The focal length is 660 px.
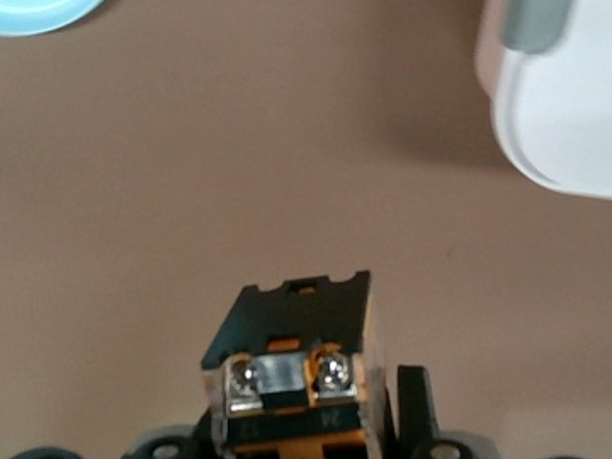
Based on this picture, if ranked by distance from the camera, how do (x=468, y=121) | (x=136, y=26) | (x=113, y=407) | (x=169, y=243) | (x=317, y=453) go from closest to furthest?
(x=317, y=453) < (x=136, y=26) < (x=468, y=121) < (x=169, y=243) < (x=113, y=407)

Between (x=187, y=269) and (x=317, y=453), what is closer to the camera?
(x=317, y=453)

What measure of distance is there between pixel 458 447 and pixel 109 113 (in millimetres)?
473

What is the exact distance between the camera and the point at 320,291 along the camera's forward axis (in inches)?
5.60

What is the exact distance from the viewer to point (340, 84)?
1.740 ft

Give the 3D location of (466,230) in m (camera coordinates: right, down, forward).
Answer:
(0.147, 0.001, 0.593)

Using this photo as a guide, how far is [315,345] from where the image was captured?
0.118 m

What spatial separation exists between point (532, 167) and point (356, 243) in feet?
0.722

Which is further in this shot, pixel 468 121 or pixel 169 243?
pixel 169 243

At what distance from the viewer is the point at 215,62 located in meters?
0.520

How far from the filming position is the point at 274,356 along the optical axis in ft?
0.381

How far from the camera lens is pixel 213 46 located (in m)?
0.515

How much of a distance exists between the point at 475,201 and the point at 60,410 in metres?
0.435

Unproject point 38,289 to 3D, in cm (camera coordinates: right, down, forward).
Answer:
(-23.2, 5.1, 60.2)

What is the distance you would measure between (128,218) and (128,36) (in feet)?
0.504

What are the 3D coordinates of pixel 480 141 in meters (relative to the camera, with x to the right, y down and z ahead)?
(0.151, -0.076, 0.556)

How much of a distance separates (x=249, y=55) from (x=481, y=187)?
23.2cm

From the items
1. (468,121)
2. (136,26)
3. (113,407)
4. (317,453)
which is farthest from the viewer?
(113,407)

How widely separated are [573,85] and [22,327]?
1.659 feet

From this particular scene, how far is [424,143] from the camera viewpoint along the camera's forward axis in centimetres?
55.5

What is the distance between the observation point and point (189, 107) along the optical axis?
53.5cm

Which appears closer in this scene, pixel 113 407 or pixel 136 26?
pixel 136 26

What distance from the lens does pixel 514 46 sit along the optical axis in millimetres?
369
